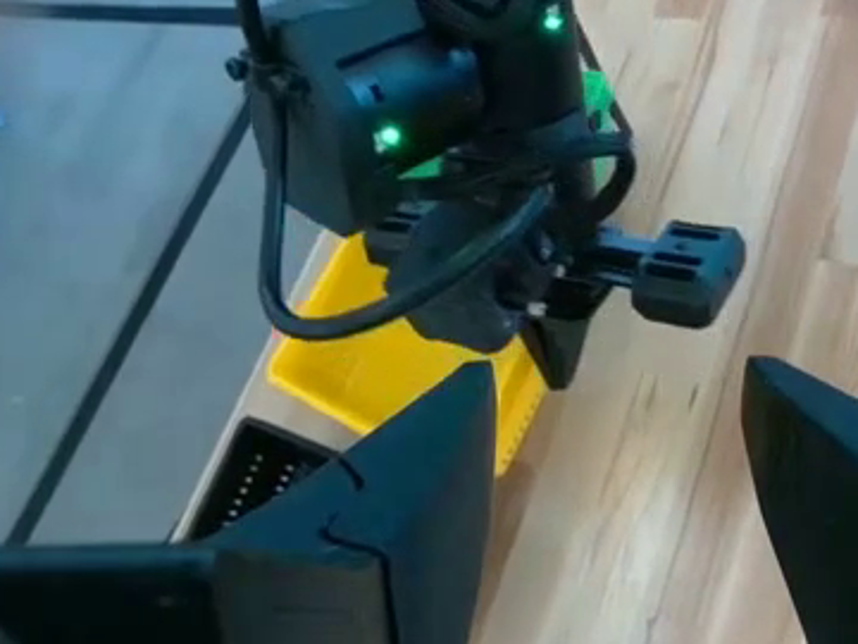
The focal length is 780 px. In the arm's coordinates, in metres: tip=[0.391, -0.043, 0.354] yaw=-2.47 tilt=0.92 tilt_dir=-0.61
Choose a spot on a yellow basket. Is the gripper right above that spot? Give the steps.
Yellow basket: pixel (356, 375)
Where the gripper would land: (805, 618)
Error right in the image ≈ -0.269 m
Error up in the image ≈ 0.155 m
Image right, in the arm's axes = (cos(yaw), sin(yaw)) = (cos(-2.47), sin(-2.47)) = (-0.783, -0.622)
Image up, in the arm's axes = (-sin(yaw), cos(yaw)) = (0.622, -0.783)
Move = error right * image right + error up * image up = -0.269 * (-0.783, -0.622) + 0.155 * (0.622, -0.783) = (0.307, 0.046) m
New position = tip + move = (0.391, -0.043) + (0.307, 0.046) = (0.698, 0.003) m
Length of the move = sqrt(0.307^2 + 0.046^2) = 0.310 m
Lined up (within 0.02 m)? 0.310 >= 0.02, so no
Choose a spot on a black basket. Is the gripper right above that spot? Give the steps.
Black basket: pixel (270, 456)
Where the gripper would land: (805, 618)
Error right in the image ≈ -0.300 m
Error up in the image ≈ 0.093 m
Image right, in the arm's axes = (cos(yaw), sin(yaw)) = (cos(-2.47), sin(-2.47)) = (-0.783, -0.622)
Image up, in the arm's axes = (-sin(yaw), cos(yaw)) = (0.622, -0.783)
Move = error right * image right + error up * image up = -0.300 * (-0.783, -0.622) + 0.093 * (0.622, -0.783) = (0.293, 0.114) m
New position = tip + move = (0.391, -0.043) + (0.293, 0.114) = (0.684, 0.071) m
Length of the move = sqrt(0.293^2 + 0.114^2) = 0.314 m
Lined up (within 0.02 m)? 0.314 >= 0.02, so no
